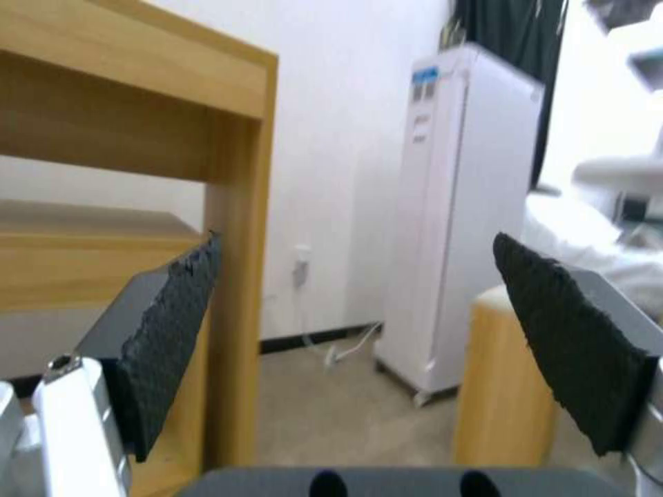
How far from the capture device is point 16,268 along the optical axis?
48.4cm

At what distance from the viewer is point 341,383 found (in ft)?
4.409

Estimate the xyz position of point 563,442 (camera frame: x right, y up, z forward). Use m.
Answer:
(0.839, -0.531, 1.209)

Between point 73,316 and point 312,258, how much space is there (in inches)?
35.26

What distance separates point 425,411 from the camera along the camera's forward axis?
1.253m

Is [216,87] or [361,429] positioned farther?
[361,429]

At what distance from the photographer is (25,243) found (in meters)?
0.486

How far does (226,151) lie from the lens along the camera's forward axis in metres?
0.773

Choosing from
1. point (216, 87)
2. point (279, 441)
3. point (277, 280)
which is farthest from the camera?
point (277, 280)

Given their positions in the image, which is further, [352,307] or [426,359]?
[352,307]

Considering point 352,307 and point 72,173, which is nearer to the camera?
point 72,173

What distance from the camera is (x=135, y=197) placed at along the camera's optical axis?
1112 mm

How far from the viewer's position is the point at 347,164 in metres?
1.599

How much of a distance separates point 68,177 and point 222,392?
719mm

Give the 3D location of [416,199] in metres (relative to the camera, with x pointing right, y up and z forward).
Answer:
(0.303, 0.134, 1.232)

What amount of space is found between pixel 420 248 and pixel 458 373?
16.02 inches

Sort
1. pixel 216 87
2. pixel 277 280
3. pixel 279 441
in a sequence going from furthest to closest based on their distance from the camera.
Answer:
pixel 277 280 → pixel 279 441 → pixel 216 87

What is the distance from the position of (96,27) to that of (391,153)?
4.699 feet

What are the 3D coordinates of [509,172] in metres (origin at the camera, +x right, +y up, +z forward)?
(0.638, 0.206, 1.212)

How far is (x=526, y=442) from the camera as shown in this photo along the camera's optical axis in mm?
866

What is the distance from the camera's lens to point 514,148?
47.38 inches

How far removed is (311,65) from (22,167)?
101.2cm

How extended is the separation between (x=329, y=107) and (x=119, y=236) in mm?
1094
